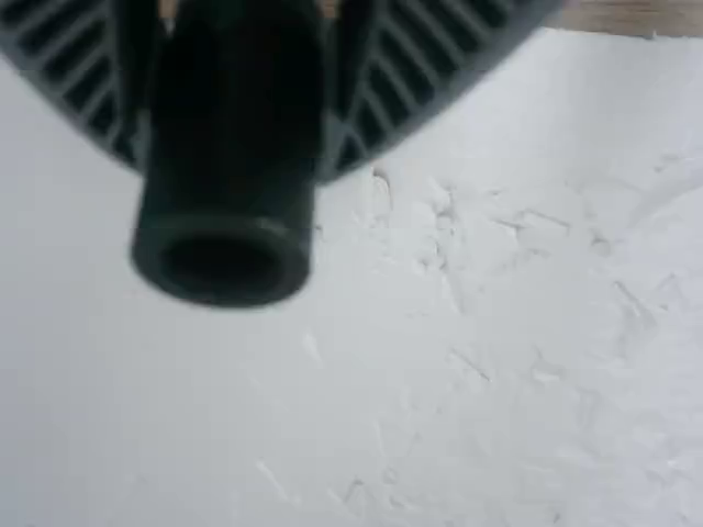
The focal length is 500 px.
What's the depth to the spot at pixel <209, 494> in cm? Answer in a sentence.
The spot at pixel <209, 494> has a depth from the camera of 26.5 cm.
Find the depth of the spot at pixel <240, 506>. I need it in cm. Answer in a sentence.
From the viewpoint of this photo, the spot at pixel <240, 506> is 26.4 cm away.
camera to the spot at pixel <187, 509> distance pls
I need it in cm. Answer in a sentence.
The distance from the camera to the spot at pixel <187, 509> is 26.6 cm.
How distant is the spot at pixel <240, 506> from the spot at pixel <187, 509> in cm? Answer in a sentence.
Measured point to point, the spot at pixel <187, 509> and the spot at pixel <240, 506> are 2.9 cm apart.
